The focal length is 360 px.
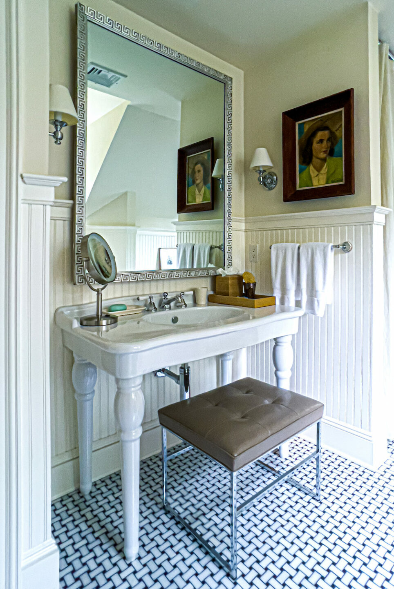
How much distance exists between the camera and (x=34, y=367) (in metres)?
1.13

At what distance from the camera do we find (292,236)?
6.88 ft

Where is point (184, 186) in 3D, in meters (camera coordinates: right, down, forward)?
(-0.06, -0.57, 1.91)

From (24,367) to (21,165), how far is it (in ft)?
1.97

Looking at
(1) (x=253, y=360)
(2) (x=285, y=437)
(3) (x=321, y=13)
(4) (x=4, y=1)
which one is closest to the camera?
(4) (x=4, y=1)

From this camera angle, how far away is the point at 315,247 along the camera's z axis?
6.25ft

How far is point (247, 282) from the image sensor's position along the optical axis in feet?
6.37

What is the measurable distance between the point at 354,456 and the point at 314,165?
1.55 meters

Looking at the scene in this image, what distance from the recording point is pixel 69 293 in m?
1.59

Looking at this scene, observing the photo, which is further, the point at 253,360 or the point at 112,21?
the point at 253,360

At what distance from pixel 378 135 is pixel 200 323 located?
130cm

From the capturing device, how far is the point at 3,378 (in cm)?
106

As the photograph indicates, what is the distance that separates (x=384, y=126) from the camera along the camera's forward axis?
1951 millimetres

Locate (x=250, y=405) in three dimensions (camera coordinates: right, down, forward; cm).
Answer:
(22, 45, 148)

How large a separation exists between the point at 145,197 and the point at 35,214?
2.42ft

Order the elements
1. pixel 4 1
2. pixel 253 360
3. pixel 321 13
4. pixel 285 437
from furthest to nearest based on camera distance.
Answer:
pixel 253 360
pixel 321 13
pixel 285 437
pixel 4 1

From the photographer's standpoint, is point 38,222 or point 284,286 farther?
point 284,286

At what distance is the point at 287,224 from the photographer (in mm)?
2115

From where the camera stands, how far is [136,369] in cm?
115

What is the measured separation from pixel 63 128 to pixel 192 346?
1.07 m

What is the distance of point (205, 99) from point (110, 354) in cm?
157

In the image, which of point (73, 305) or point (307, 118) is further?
point (307, 118)

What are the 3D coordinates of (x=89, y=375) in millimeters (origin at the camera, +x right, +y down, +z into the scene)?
(-454, 345, 1536)
